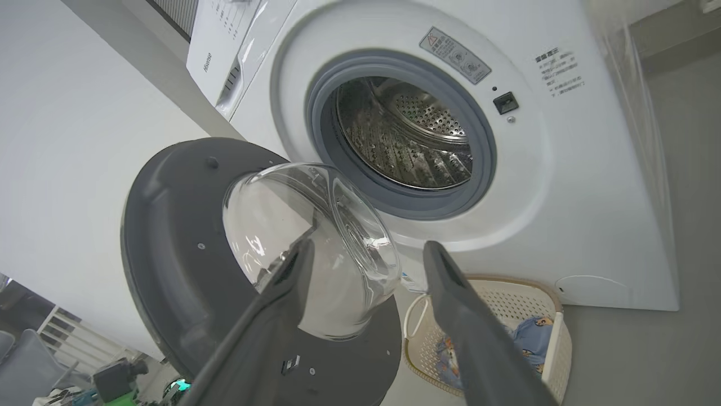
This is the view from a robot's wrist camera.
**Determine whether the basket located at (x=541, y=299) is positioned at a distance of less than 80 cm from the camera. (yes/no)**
yes

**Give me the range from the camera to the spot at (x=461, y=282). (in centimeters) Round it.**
8 cm

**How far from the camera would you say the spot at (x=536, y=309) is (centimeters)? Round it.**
51 cm

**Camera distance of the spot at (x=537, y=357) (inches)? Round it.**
18 in

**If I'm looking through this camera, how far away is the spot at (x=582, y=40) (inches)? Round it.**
9 in

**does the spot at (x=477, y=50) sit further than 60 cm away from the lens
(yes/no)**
no

